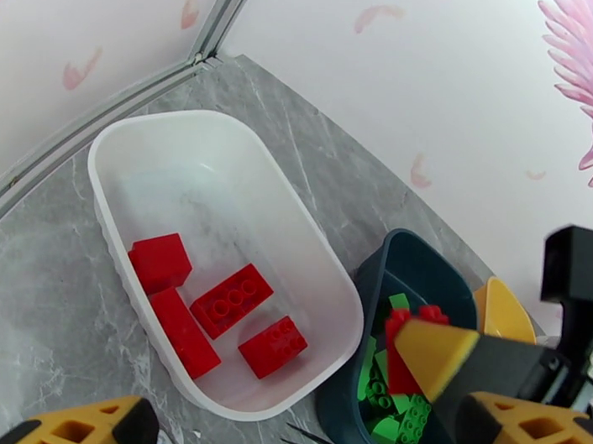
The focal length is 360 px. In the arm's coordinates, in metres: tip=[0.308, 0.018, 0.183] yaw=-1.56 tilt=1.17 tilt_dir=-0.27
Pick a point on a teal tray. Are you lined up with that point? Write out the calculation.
Teal tray: pixel (406, 248)
Where the gripper would land, going straight down: (176, 432)
Offset right in the picture ≈ 0.214 m
Offset up in the picture ≈ 0.210 m
Picture right, in the arm's axes = (cos(yaw), sin(yaw)) = (cos(-1.56), sin(-1.56)) = (0.011, -1.000)
Picture up, in the arm's axes = (-sin(yaw), cos(yaw)) = (1.000, 0.011)
Move = offset right × picture right + offset up × picture up = 0.214 × (0.011, -1.000) + 0.210 × (1.000, 0.011) = (0.212, -0.212) m
New position = tip + move = (0.308, 0.018) + (0.212, -0.212) = (0.520, -0.194) m
Length of the move = √(0.212² + (-0.212)²) = 0.300 m
Lined up (within 0.02 m)? 0.300 ≥ 0.02, so no
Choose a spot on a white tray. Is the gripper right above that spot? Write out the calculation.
White tray: pixel (200, 172)
Where the gripper would land, going straight down: (176, 432)
Offset right in the picture ≈ -0.019 m (measured in the arm's xy plane; from this camera angle, the point appears right of the landing spot)
Offset up in the picture ≈ 0.239 m
Picture right, in the arm's axes = (cos(yaw), sin(yaw)) = (cos(-1.56), sin(-1.56)) = (0.011, -1.000)
Picture up, in the arm's axes = (-sin(yaw), cos(yaw)) = (1.000, 0.011)
Move = offset right × picture right + offset up × picture up = -0.019 × (0.011, -1.000) + 0.239 × (1.000, 0.011) = (0.239, 0.022) m
New position = tip + move = (0.308, 0.018) + (0.239, 0.022) = (0.547, 0.040) m
Length of the move = √(0.239² + 0.022²) = 0.240 m
Lined up (within 0.02 m)? 0.240 ≥ 0.02, so no
